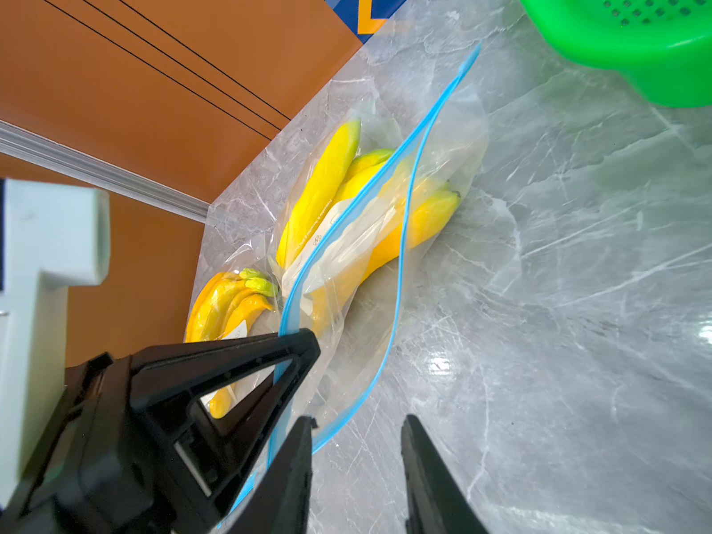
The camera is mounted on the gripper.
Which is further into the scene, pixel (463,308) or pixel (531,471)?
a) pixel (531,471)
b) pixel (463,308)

b) pixel (463,308)

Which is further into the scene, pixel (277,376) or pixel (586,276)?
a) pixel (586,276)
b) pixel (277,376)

a) pixel (586,276)

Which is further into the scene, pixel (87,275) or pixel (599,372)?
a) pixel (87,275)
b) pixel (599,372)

b) pixel (599,372)

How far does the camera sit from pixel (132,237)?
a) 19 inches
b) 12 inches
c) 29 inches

c) 29 inches

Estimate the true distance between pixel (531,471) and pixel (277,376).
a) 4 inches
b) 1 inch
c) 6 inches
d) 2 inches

c) 6 inches

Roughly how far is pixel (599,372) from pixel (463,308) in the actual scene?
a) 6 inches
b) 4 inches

b) 4 inches

